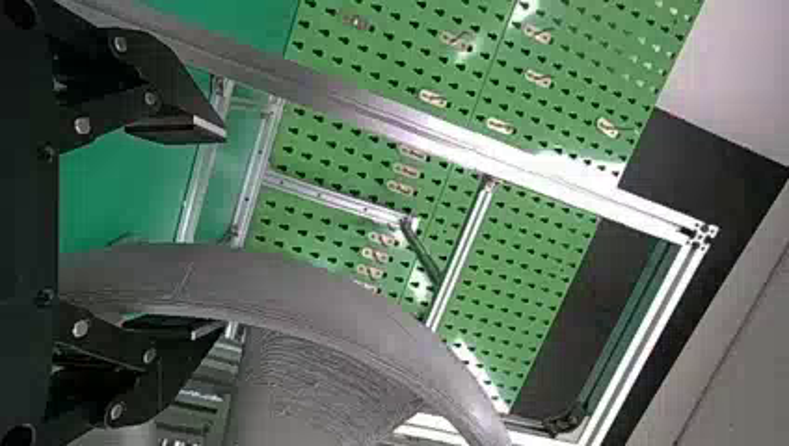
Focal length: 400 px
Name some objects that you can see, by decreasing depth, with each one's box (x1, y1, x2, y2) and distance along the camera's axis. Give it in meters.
green perforated panel: [249, 0, 702, 411], 1.091 m
green perforated panel: [246, 188, 415, 301], 1.086 m
aluminum frame: [262, 171, 408, 229], 1.009 m
aluminum frame: [231, 97, 285, 247], 0.994 m
aluminum frame: [426, 178, 497, 331], 0.646 m
aluminum frame: [175, 78, 234, 243], 0.593 m
aluminum frame: [60, 0, 718, 446], 0.261 m

